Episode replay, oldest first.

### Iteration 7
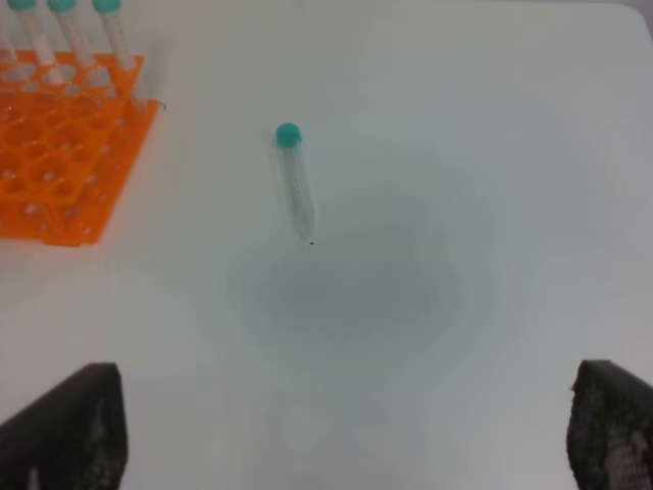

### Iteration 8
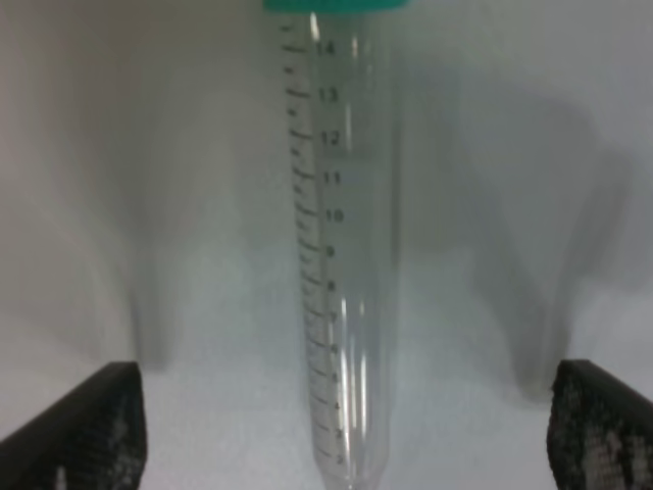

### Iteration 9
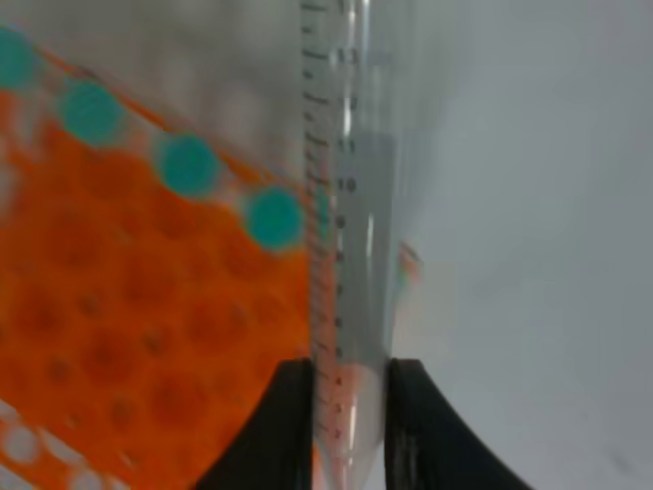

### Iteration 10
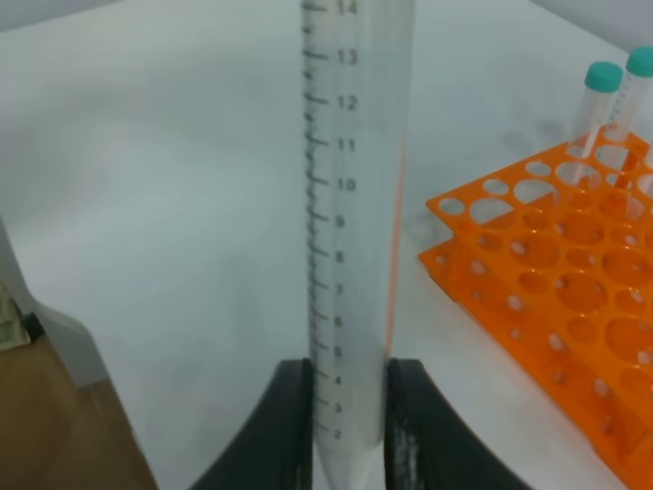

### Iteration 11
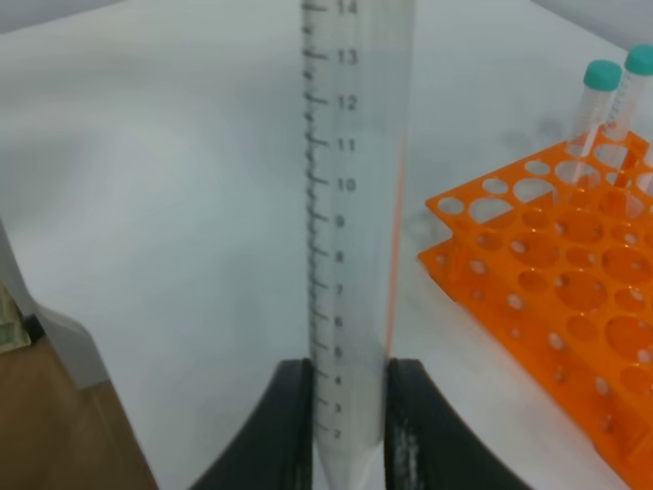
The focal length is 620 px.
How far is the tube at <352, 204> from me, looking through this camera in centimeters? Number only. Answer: 11.5
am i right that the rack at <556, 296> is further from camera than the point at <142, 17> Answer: no
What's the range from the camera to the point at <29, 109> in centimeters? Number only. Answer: 56.3
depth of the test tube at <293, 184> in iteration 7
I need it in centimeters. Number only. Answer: 50.7
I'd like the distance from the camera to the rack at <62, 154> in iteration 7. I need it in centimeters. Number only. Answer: 46.0
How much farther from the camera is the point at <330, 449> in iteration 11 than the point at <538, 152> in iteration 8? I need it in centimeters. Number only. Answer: 2.4
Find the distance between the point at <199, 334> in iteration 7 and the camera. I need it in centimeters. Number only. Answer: 41.7
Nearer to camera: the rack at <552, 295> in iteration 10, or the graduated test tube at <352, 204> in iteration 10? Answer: graduated test tube
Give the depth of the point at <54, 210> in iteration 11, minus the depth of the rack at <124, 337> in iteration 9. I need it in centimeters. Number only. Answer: 17.8
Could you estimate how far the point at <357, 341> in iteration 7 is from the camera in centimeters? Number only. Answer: 41.0
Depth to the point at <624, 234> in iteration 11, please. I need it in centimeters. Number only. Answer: 39.2
